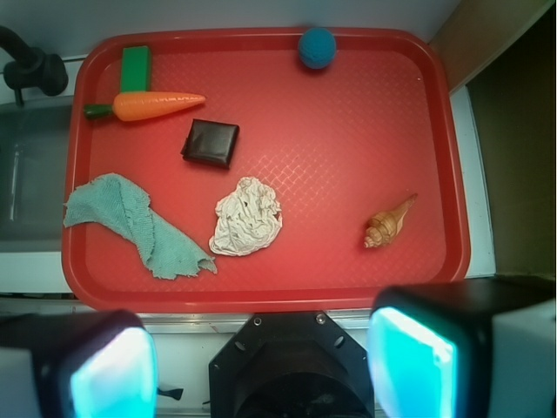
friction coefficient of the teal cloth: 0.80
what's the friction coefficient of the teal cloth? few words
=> 0.80
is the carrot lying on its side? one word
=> Yes
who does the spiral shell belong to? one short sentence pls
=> I can't tell from the photo who owns the shell.
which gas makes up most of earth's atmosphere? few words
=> Nitrogen
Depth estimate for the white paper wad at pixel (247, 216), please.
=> 26.9 cm
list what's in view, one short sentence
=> A red tray holds a carrot, a green block, a blue ball, a dark brown square item, a teal cloth, a crumpled pale wad and a shell, with a sink and tap off to the left.
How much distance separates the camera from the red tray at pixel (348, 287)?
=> 28.5 cm
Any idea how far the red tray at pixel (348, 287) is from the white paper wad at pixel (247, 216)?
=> 12.4 cm
